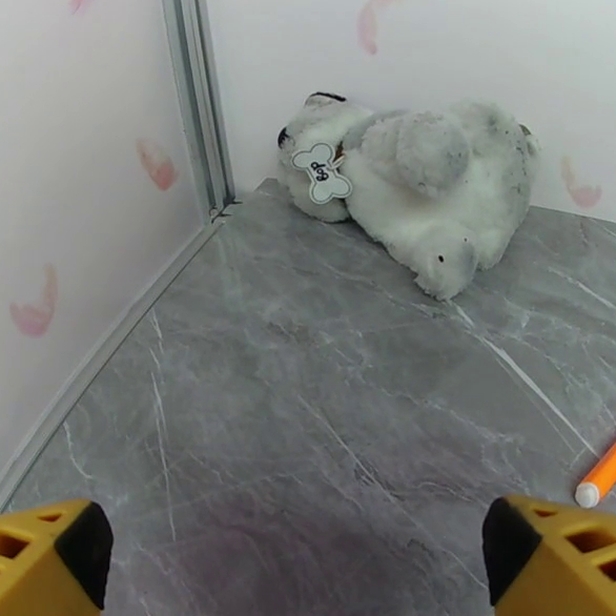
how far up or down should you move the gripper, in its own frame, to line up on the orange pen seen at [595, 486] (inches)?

down: 2.7

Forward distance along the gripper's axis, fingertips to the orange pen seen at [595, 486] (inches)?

1.9

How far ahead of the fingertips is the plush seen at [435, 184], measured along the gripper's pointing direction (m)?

0.193

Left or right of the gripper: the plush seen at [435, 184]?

right

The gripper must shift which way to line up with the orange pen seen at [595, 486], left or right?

right

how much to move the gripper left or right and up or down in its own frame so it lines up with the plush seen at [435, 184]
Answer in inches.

right: 3.1, up: 1.5

